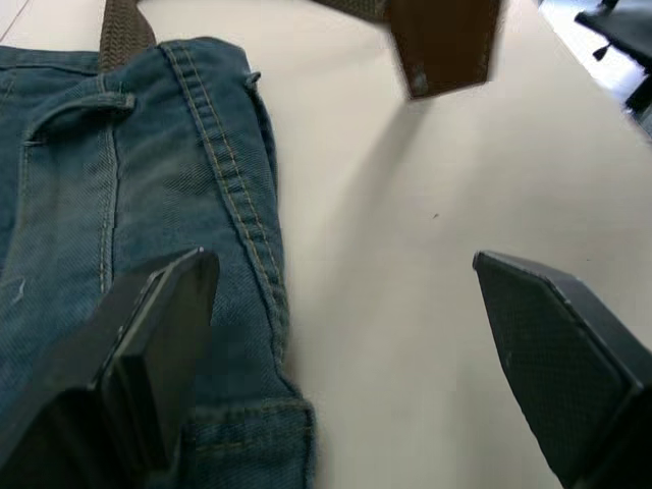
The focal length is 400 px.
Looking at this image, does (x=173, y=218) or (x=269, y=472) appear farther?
(x=173, y=218)

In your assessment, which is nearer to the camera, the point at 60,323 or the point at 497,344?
the point at 497,344

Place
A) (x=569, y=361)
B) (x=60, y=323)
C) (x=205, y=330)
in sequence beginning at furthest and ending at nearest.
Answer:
(x=60, y=323), (x=205, y=330), (x=569, y=361)

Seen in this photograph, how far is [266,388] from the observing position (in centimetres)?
11.5

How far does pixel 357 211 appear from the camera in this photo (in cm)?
19.3

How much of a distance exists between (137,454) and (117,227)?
119 mm

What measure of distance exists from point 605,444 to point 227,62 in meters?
0.230

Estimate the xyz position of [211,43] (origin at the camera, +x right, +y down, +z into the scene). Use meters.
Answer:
(-0.066, -0.116, 0.231)

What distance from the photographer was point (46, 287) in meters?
0.145

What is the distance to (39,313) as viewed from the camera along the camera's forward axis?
0.137m

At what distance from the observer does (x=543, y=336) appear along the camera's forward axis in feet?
0.238

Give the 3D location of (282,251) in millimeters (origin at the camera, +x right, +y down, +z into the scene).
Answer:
(-17, 3, 165)

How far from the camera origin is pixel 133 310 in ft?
0.212

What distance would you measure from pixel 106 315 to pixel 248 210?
106 mm

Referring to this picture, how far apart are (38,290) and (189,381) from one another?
0.103 meters

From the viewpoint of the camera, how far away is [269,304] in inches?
5.41

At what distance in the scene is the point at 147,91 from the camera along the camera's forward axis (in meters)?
0.204

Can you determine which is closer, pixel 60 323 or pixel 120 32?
pixel 60 323

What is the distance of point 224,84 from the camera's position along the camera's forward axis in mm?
210

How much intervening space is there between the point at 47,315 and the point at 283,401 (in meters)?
0.089

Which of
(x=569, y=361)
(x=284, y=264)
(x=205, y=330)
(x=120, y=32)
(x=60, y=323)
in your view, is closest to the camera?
(x=569, y=361)

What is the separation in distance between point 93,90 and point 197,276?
177mm

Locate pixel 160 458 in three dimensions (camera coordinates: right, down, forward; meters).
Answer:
(-0.028, 0.036, 0.067)
